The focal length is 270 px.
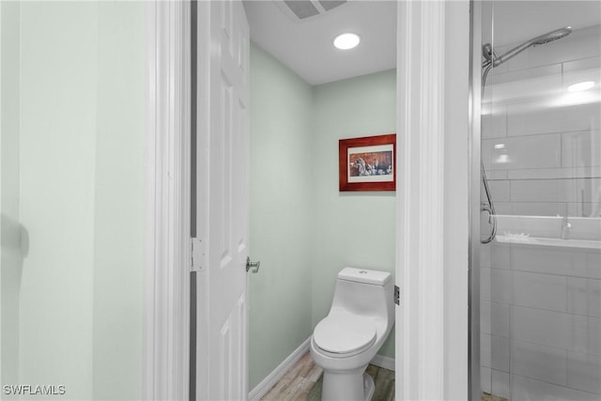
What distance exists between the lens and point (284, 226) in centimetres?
203

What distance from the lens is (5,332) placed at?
2.70 feet

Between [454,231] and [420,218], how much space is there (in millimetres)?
78

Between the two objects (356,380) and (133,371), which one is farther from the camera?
(356,380)

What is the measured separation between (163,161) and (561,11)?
951 millimetres

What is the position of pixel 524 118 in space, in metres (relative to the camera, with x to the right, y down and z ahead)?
(0.49, -0.18, 0.60)

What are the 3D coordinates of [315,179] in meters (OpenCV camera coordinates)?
(0.14, -0.18, 2.41)

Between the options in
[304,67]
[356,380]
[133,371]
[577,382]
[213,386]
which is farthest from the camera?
[304,67]

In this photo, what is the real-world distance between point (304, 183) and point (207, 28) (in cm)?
158

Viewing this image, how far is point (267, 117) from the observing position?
1852 millimetres

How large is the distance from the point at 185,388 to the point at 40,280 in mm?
548

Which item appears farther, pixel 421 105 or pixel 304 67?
pixel 304 67

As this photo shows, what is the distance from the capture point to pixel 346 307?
6.79 feet

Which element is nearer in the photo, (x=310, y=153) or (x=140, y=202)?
(x=140, y=202)

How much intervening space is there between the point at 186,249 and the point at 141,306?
0.18 meters

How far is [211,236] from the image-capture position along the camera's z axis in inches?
32.5

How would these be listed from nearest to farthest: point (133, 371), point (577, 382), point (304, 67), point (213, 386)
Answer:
point (577, 382) → point (133, 371) → point (213, 386) → point (304, 67)

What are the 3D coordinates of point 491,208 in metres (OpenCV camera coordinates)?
(0.44, 0.02, 0.63)

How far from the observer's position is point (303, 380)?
192 cm

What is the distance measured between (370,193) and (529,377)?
1.63 metres

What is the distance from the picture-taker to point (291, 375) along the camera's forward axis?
78.8 inches

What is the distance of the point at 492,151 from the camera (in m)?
0.62

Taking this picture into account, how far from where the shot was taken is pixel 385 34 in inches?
65.4
